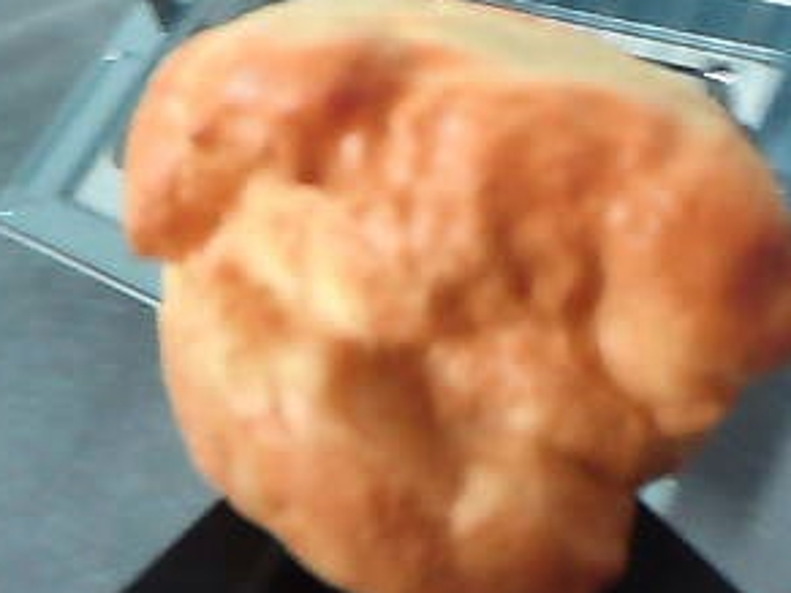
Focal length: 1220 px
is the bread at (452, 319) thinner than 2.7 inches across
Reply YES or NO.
YES
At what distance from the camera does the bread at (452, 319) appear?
3.1 inches
